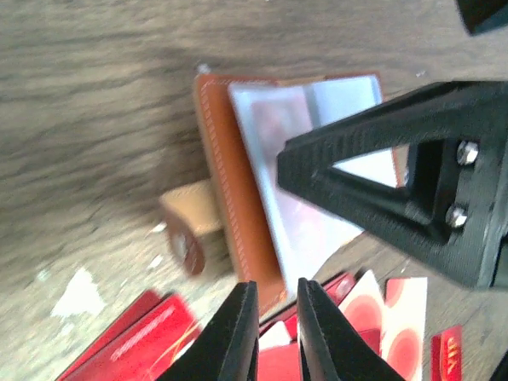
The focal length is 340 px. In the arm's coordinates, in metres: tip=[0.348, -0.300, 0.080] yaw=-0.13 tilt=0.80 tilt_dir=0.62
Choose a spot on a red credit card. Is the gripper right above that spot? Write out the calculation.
Red credit card: pixel (139, 355)
Where the gripper would land: (184, 266)
Offset right in the picture ≈ -0.020 m
Offset up in the picture ≈ -0.035 m
Picture right, in the arm's axes = (cos(yaw), sin(yaw)) = (cos(-0.13), sin(-0.13)) = (0.992, -0.130)
Picture up, in the arm's axes = (-sin(yaw), cos(yaw)) = (0.130, 0.992)
Move = offset right * picture right + offset up * picture up = -0.020 * (0.992, -0.130) + (-0.035) * (0.130, 0.992) = (-0.024, -0.032) m
Goal = tip + move = (0.348, -0.300) + (-0.024, -0.032) = (0.324, -0.332) m
Length of the move = sqrt((-0.024)^2 + (-0.032)^2) = 0.040 m
Lined up (within 0.02 m)? 0.040 >= 0.02, so no
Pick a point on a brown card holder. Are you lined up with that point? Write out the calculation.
Brown card holder: pixel (192, 210)
Where the gripper would land: (184, 266)
Offset right in the picture ≈ -0.005 m, after correcting for the viewing angle (in raw pixels, the point is right of the landing spot)
Offset up in the picture ≈ 0.025 m
Picture right, in the arm's axes = (cos(yaw), sin(yaw)) = (cos(-0.13), sin(-0.13)) = (0.992, -0.130)
Picture up, in the arm's axes = (-sin(yaw), cos(yaw)) = (0.130, 0.992)
Move = offset right * picture right + offset up * picture up = -0.005 * (0.992, -0.130) + 0.025 * (0.130, 0.992) = (-0.002, 0.025) m
Goal = tip + move = (0.348, -0.300) + (-0.002, 0.025) = (0.346, -0.275) m
Length of the move = sqrt((-0.002)^2 + 0.025^2) = 0.025 m
Lined up (within 0.02 m)? 0.025 >= 0.02, so no
